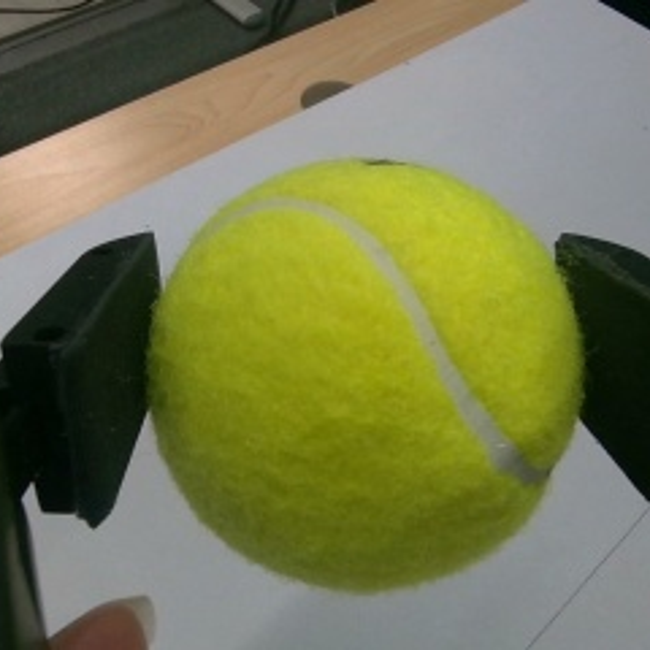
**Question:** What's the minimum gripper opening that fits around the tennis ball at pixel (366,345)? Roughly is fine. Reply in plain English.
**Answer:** That'd be about 7 centimetres.

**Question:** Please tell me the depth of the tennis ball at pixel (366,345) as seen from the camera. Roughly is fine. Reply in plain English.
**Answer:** About 8 centimetres from the camera.

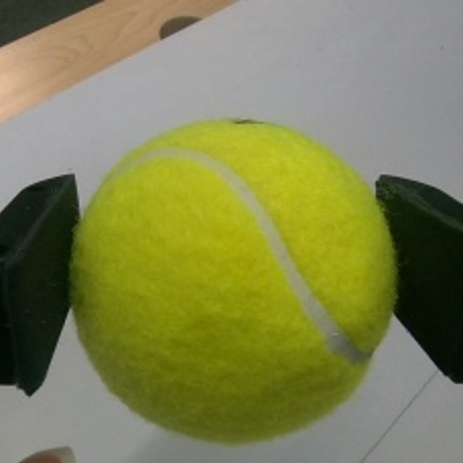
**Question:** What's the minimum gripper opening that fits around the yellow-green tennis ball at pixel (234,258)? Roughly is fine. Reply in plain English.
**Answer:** That'd be about 7 centimetres.

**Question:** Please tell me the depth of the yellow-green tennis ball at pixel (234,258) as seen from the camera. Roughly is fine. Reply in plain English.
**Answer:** About 8 centimetres from the camera.

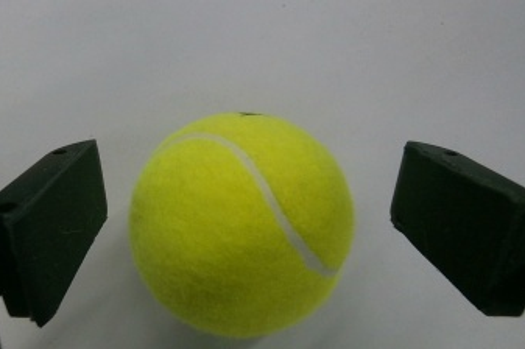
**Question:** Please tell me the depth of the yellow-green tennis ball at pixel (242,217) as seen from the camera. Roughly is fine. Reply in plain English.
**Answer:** About 7 centimetres from the camera.

